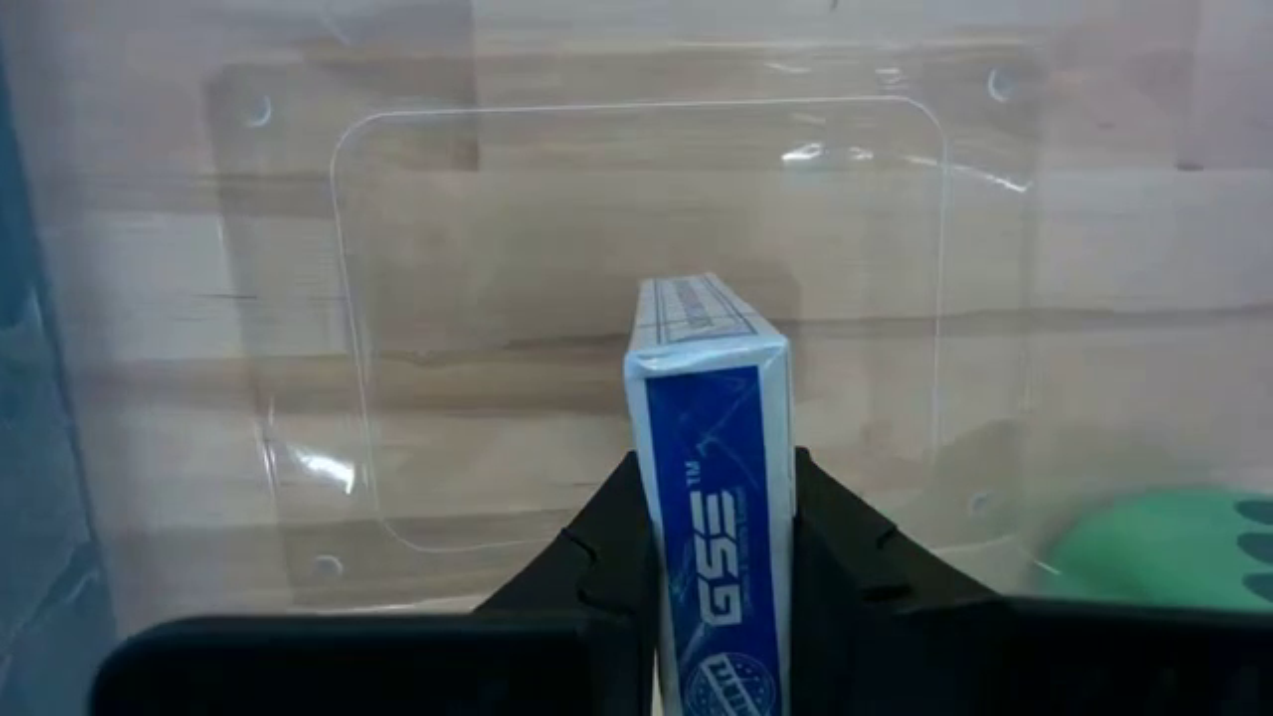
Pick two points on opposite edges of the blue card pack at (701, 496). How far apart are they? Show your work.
Physical size ≈ 1.7 cm
Edges: (647, 499), (794, 492)
Size in the image = √((794 − 647)² + (499 − 492)²) = 147 px
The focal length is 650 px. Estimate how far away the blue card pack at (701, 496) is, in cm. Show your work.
Distance = focal length × physical size ÷ size in the image = 650 × 1.7 ÷ 147 = 7.5 cm
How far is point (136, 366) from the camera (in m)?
0.153
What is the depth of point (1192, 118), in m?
0.163
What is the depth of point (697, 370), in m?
0.071
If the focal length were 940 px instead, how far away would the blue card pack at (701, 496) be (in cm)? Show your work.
Distance = focal length × physical size ÷ size in the image = 940 × 1.7 ÷ 147 = 10.9 cm
